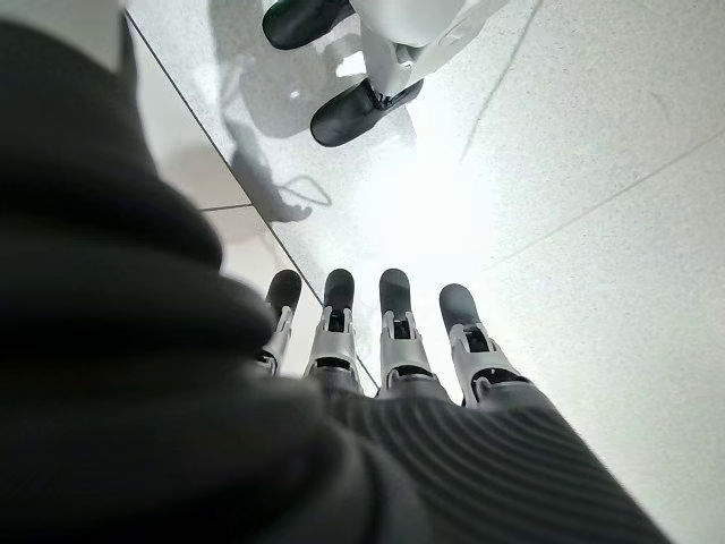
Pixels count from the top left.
1. What's the z-distance of pixel (369, 124) from the camera?
499 millimetres
2. depth of pixel (527, 249)
553 millimetres
3. Determine whether pixel (597, 442) is positioned at a distance of less than 300 millimetres from the camera. (Y/N)
N
4. Camera-to-pixel (527, 107) range?
502 millimetres
5. I want to know how far pixel (298, 194) is from the camera.
546 millimetres
